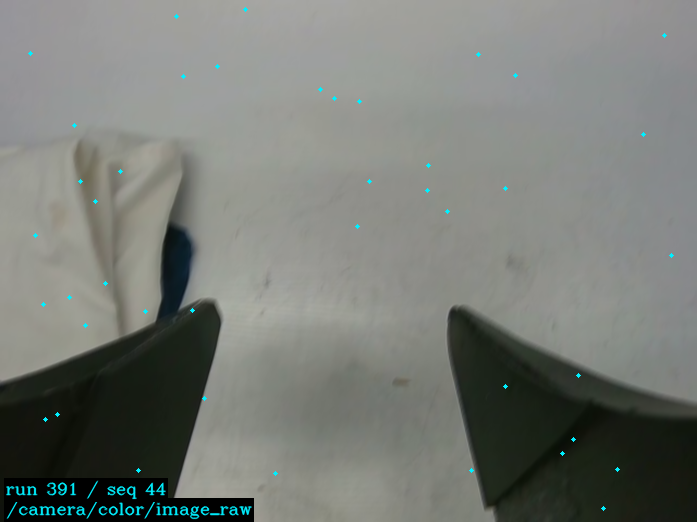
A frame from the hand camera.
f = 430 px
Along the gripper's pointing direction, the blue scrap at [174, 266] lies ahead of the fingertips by 10.9 centimeters.
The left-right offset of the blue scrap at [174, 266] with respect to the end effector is 11.9 centimeters left.
